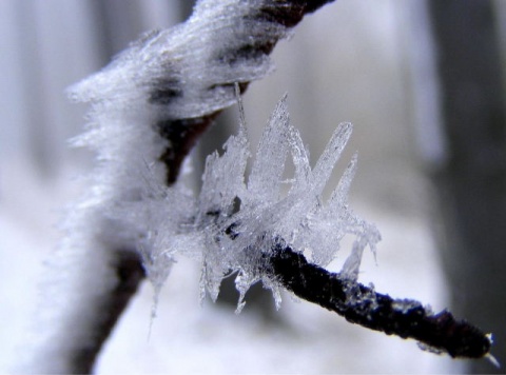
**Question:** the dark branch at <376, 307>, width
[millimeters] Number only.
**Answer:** 4

